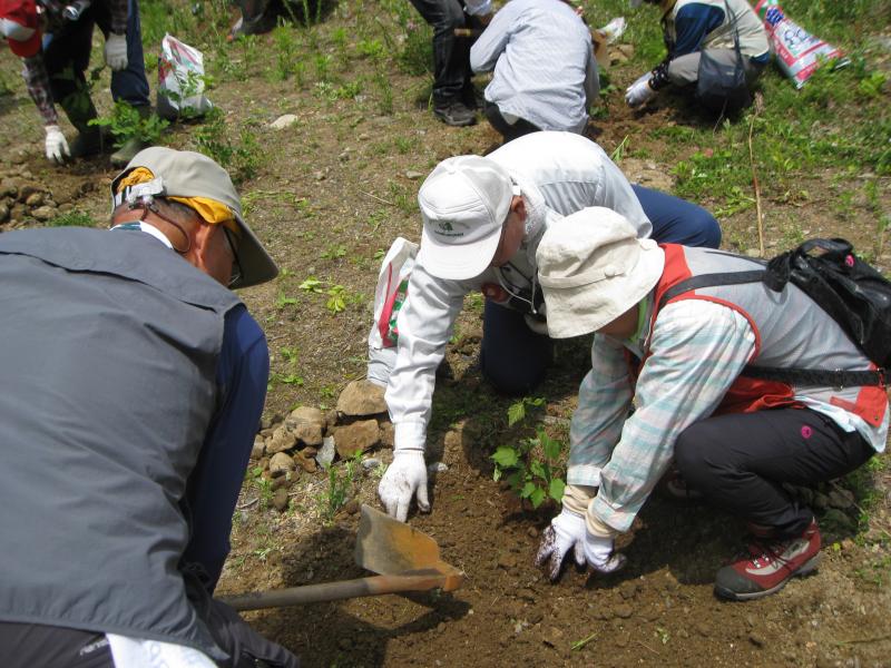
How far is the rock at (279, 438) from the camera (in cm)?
285.9
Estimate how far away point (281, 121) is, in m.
5.37
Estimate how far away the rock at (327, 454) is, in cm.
284.8
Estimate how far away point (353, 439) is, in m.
2.82
